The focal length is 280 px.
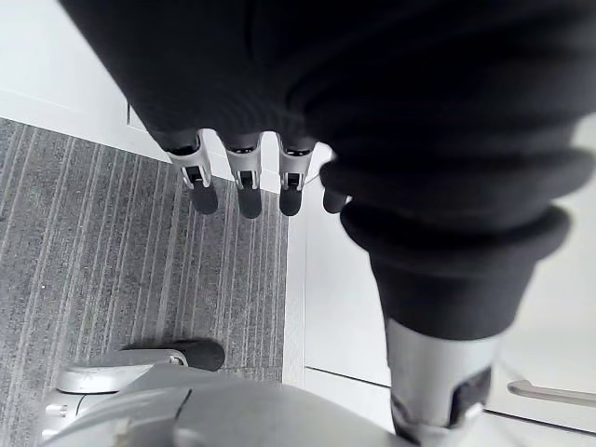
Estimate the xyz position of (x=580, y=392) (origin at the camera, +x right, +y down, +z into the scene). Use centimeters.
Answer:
(23.4, 13.8, 23.5)

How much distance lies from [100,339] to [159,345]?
99 mm

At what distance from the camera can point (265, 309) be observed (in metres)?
0.642

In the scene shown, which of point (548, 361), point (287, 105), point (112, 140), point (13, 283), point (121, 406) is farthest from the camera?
point (112, 140)

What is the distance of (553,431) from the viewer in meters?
0.246

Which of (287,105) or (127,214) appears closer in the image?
(287,105)

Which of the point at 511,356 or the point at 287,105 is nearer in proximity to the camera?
the point at 287,105

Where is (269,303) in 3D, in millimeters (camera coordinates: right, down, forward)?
(-83, 166, 648)

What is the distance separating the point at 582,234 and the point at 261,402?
311 mm

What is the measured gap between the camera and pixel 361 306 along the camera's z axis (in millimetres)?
502

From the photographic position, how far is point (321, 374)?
21.47 inches

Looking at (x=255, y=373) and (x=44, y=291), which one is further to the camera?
(x=255, y=373)

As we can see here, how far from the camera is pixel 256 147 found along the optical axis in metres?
0.147

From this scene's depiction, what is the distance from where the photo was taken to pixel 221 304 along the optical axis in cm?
60.5

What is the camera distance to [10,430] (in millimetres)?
424

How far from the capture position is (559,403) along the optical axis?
24.6 cm

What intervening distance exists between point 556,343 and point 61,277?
2.320 feet

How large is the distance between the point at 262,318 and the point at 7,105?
601 millimetres

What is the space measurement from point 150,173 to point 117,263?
19.1cm

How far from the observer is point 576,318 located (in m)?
0.248

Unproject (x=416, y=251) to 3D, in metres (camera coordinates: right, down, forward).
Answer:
(0.022, 0.004, 0.057)

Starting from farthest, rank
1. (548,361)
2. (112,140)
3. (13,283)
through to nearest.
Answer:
(112,140), (13,283), (548,361)

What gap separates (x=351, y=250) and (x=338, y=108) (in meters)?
0.495
